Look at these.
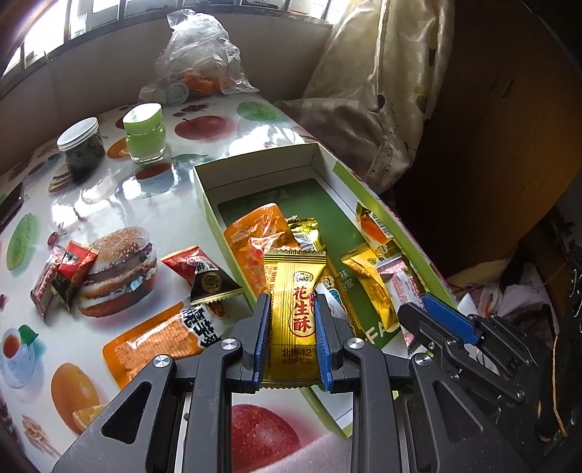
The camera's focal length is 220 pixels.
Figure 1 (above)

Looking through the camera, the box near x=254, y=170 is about 22.7 centimeters away.
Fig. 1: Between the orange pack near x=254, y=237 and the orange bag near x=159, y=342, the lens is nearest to the orange bag.
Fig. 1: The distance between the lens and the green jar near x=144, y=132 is 19.7 centimeters.
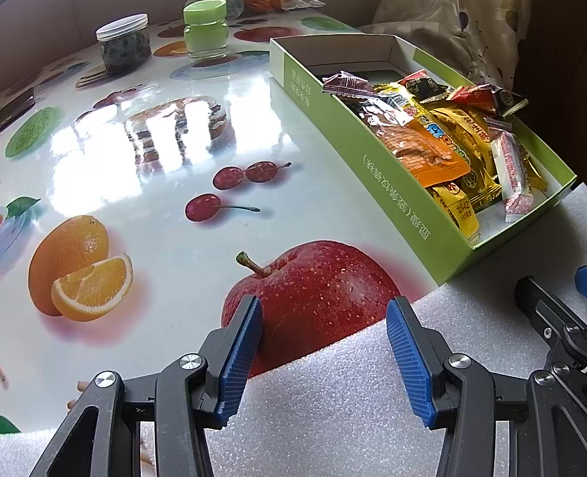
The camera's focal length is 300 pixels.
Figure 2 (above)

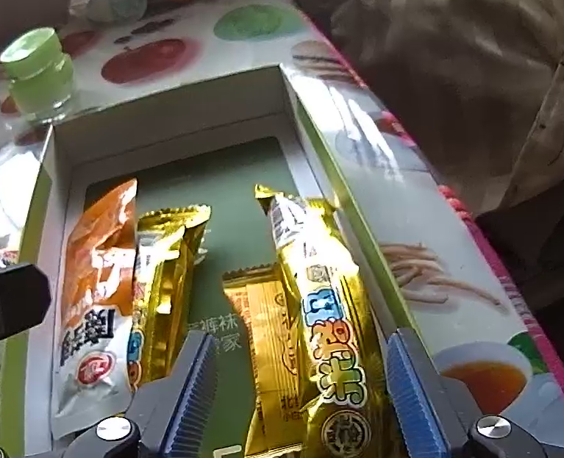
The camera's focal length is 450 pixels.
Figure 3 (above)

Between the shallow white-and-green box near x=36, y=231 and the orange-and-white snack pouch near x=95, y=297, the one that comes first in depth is the orange-and-white snack pouch.
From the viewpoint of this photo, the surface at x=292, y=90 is 24.3 centimeters away.
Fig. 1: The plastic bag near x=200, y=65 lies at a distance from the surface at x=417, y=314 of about 46.5 centimeters.
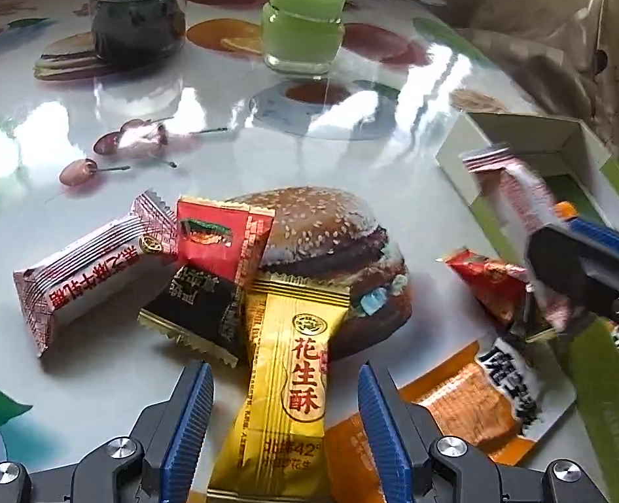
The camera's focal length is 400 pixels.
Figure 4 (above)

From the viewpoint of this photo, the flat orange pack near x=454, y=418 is 13.0 centimeters away.
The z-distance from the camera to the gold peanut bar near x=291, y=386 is 11.3 centimeters.
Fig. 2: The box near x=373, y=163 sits 15.6 centimeters from the camera.
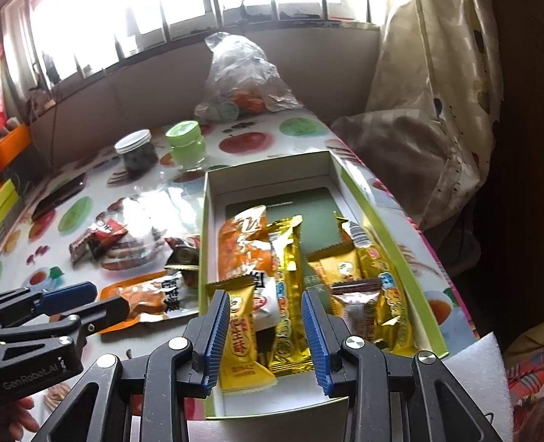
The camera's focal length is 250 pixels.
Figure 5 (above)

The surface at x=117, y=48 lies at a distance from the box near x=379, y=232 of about 73.1 centimeters.
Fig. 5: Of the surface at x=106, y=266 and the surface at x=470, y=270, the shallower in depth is the surface at x=106, y=266.
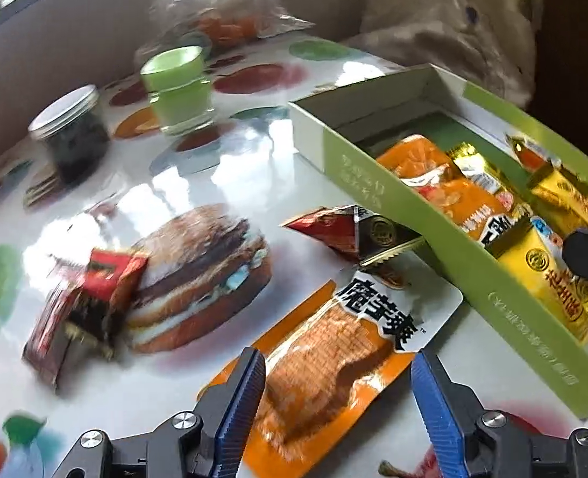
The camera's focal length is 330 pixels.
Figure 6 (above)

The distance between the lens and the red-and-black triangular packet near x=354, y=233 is 14.7 centimeters.
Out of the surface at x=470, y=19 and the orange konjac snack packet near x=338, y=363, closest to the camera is the orange konjac snack packet near x=338, y=363.
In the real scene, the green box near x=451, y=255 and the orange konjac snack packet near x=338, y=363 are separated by 7.0 centimeters, point to point.
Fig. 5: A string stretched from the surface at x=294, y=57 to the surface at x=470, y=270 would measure 84.3 centimeters.
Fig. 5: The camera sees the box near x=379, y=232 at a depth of 19.0 centimeters.
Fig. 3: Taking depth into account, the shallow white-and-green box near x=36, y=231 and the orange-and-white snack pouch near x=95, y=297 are 5.8 centimeters apart.
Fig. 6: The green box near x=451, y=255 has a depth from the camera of 13.7 centimeters.
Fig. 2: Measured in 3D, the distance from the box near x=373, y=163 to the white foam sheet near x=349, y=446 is 13.7 centimeters.
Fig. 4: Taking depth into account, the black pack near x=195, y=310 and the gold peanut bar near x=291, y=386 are 4.0 centimeters apart.
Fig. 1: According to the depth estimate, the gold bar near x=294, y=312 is 10.9 centimeters from the camera.
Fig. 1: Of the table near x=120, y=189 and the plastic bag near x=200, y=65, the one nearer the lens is the table.
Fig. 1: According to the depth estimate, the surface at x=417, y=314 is 12.6 centimeters from the camera.
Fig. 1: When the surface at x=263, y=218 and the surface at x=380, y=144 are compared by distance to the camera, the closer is the surface at x=263, y=218.
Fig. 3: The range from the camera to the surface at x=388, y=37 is 54.7 centimeters.
